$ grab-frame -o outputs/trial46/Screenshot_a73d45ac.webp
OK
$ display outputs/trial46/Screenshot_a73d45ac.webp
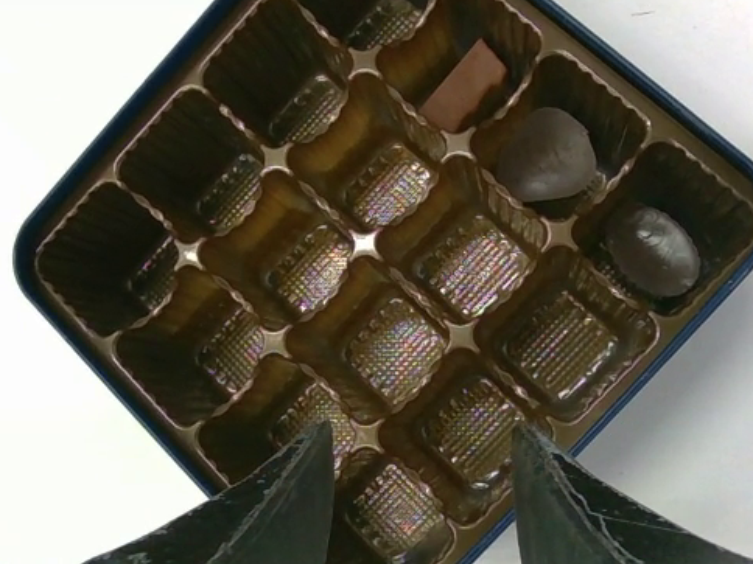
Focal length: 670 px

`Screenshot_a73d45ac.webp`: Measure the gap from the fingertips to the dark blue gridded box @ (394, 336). 10.6 cm
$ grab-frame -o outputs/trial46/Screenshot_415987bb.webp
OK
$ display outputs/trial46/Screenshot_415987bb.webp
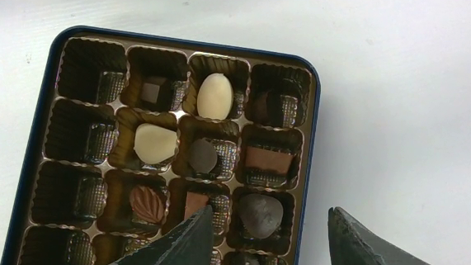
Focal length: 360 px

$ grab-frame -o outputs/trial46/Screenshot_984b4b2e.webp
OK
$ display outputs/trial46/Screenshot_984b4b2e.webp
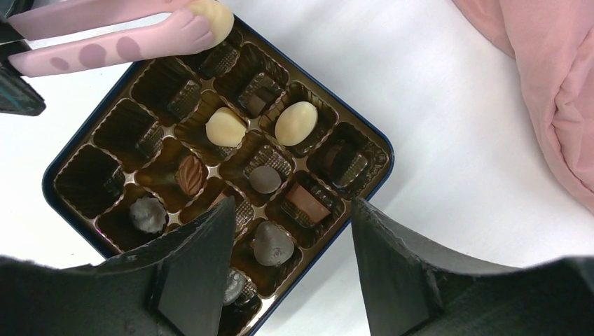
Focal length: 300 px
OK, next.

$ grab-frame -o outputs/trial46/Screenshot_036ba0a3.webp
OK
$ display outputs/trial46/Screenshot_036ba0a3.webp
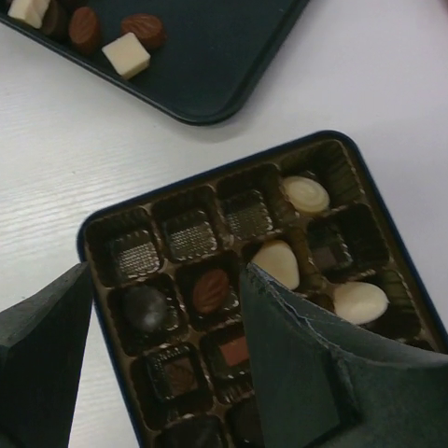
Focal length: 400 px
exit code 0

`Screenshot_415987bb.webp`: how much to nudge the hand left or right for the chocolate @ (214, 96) left: 4.1 cm
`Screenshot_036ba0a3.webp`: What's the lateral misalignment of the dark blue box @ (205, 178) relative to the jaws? right: 2.4 cm
